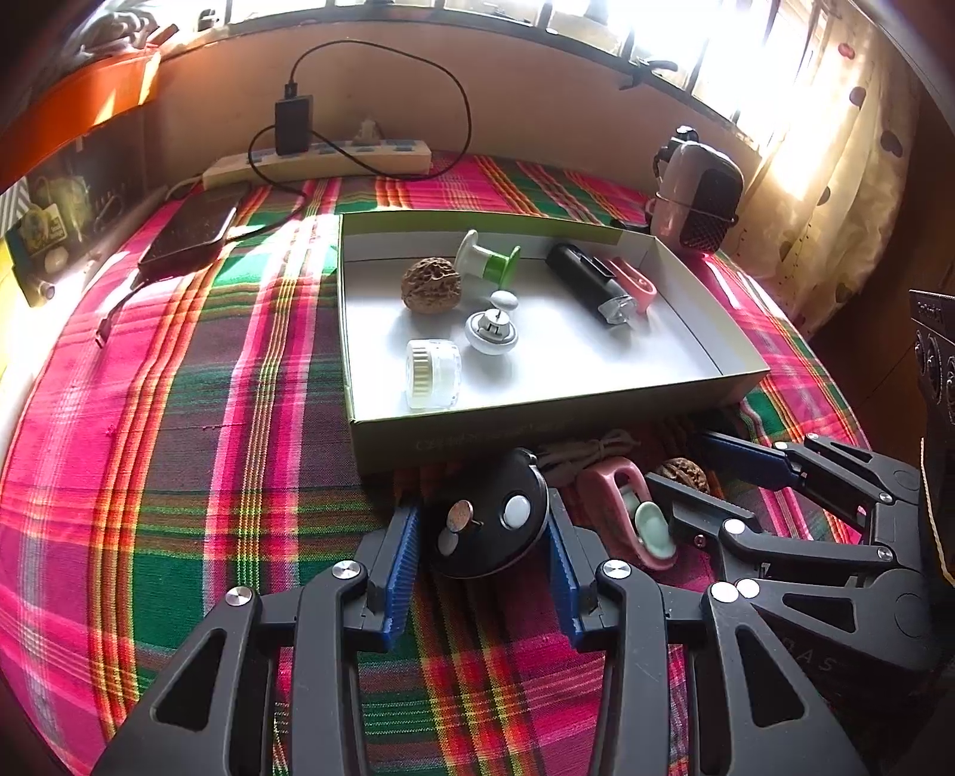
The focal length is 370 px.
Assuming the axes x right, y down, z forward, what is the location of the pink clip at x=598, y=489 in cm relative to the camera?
(4.5, 3.1, 13.0)

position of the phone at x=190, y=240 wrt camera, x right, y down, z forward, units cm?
(-20.7, -11.9, 18.5)

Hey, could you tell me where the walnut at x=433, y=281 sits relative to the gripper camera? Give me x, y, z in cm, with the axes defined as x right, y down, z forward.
(-2.1, -6.0, 16.9)

